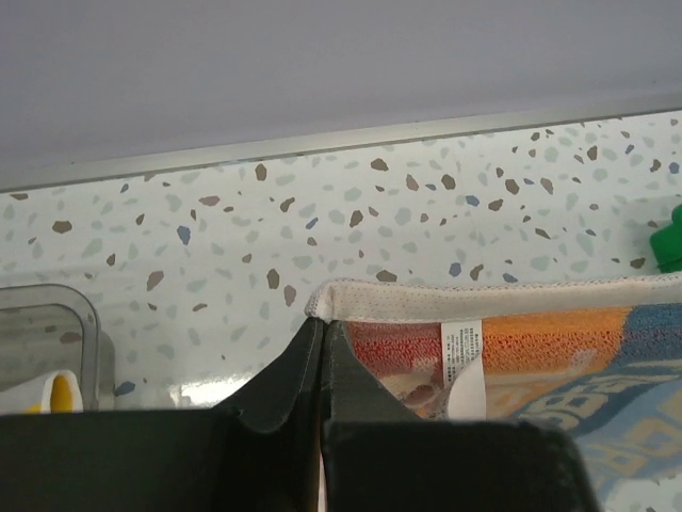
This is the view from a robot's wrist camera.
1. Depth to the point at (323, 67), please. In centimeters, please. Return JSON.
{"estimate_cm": 38.5}
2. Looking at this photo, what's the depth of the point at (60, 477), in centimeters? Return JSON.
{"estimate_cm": 3.0}
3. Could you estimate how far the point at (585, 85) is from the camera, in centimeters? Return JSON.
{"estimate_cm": 48.0}
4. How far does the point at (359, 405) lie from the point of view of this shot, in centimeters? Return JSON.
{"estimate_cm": 7.5}
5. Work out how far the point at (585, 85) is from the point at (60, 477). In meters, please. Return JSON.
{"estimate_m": 0.583}
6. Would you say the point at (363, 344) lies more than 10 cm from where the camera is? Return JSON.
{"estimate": true}
